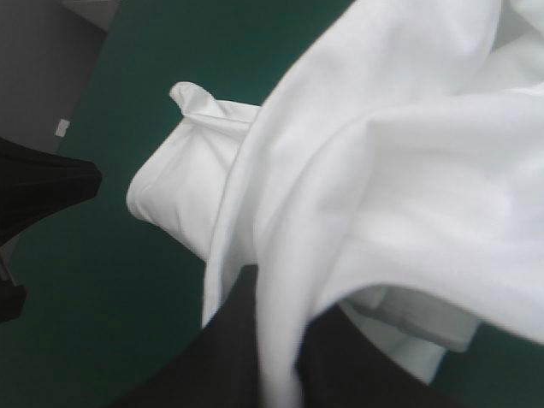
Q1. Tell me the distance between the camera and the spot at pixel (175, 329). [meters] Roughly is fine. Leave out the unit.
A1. 0.40

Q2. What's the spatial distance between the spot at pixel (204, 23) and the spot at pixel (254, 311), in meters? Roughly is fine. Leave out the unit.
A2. 0.49

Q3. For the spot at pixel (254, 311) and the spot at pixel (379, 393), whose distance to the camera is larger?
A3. spot at pixel (254, 311)

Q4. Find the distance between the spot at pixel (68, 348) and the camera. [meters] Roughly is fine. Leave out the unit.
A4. 0.50

